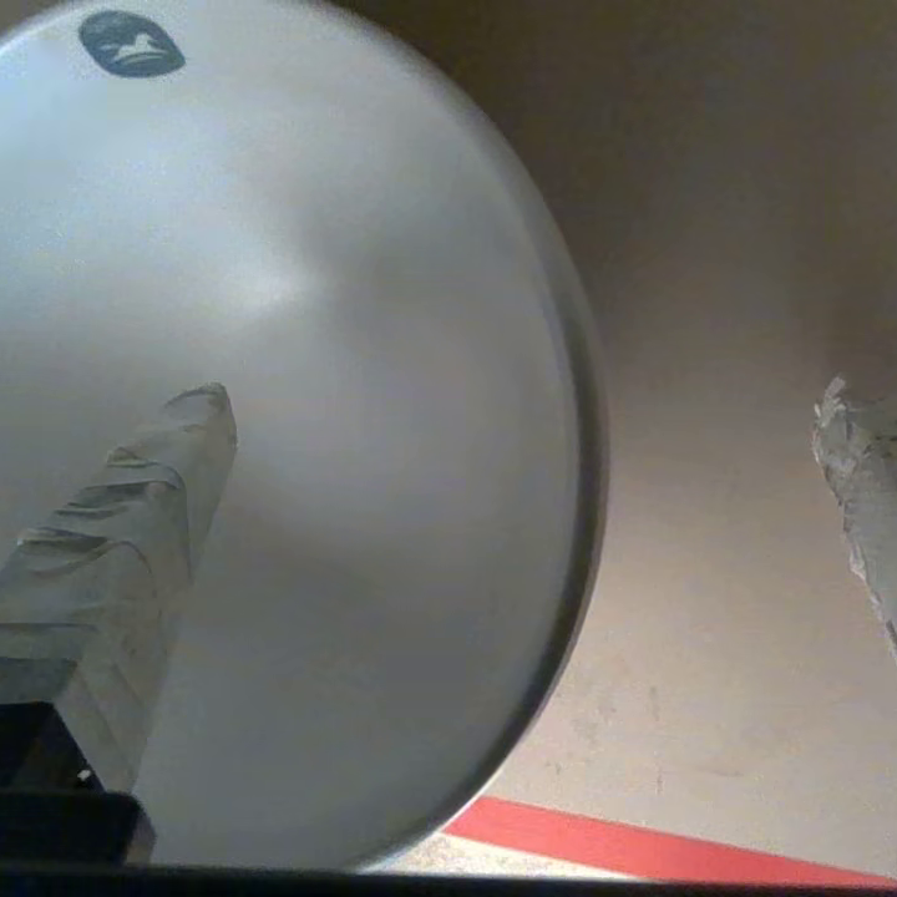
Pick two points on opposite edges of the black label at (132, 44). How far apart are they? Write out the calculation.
Real size: about 1.2 cm
Edge pixels: (84, 44), (175, 44)
Size in the image = 175 - 84 = 91 px
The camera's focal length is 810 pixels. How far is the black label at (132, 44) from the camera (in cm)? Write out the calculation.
Distance from the camera = focal length * real size / size in the image = 810 * 1.2 / 91 = 10.7 cm
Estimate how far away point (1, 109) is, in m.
0.113
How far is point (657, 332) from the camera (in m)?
0.148
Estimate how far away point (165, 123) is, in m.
0.120
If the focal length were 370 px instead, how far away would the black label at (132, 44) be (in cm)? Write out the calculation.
Distance from the camera = focal length * real size / size in the image = 370 * 1.2 / 91 = 4.9 cm
